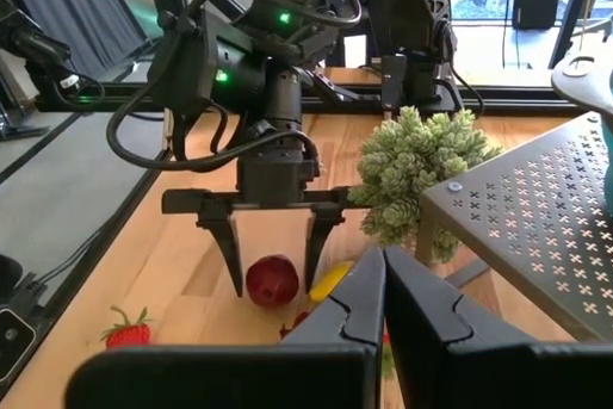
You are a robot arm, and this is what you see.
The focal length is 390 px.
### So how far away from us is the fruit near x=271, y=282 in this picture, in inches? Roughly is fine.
13 in

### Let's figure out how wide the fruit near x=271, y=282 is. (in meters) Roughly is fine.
0.05 m

